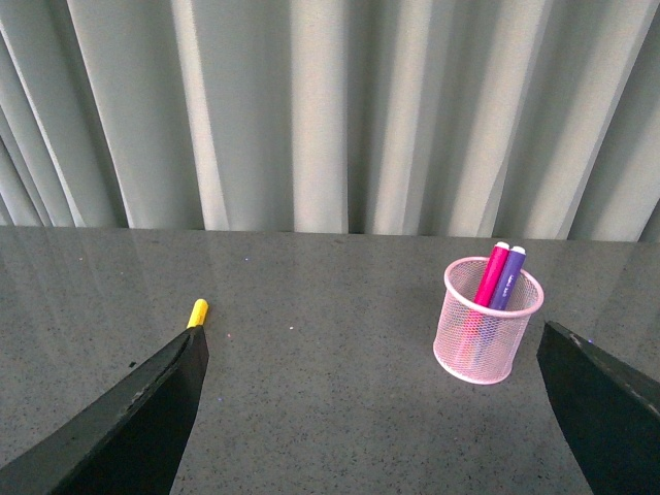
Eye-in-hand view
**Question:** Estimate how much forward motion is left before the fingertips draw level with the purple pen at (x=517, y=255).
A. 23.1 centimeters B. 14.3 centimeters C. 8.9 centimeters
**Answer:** A. 23.1 centimeters

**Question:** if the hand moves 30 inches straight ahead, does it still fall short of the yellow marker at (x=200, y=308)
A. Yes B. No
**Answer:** B. No

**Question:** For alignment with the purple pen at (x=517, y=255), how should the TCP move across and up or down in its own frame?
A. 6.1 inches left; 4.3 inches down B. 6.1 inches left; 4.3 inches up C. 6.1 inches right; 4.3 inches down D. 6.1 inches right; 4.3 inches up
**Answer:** C. 6.1 inches right; 4.3 inches down

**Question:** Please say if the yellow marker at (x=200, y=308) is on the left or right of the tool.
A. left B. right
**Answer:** A. left

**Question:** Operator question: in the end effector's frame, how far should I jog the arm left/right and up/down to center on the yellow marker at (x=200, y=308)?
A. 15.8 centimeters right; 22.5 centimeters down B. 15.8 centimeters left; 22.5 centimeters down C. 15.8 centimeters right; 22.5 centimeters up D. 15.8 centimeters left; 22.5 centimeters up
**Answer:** B. 15.8 centimeters left; 22.5 centimeters down

